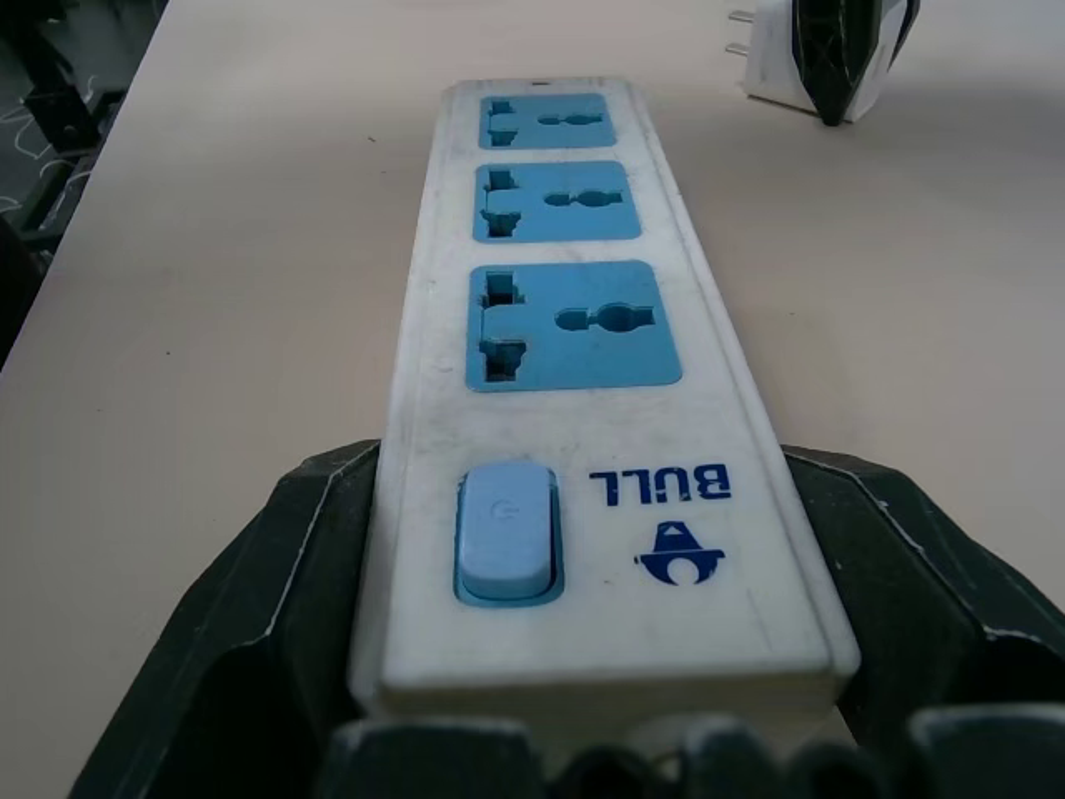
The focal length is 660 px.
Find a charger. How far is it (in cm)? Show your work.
Location: (769, 49)
Edges: (746, 63), (892, 63)
Size in pixels = 892 − 746 = 146 px
True size ≈ 4.6 cm
Distance from the camera = focal length × true size ÷ size in pixels = 660 × 4.6 ÷ 146 = 20.8 cm
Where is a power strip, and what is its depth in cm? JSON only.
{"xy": [564, 315], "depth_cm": 10.6}
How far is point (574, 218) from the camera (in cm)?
12.5
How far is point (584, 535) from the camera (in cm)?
7.4
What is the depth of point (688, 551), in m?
0.07
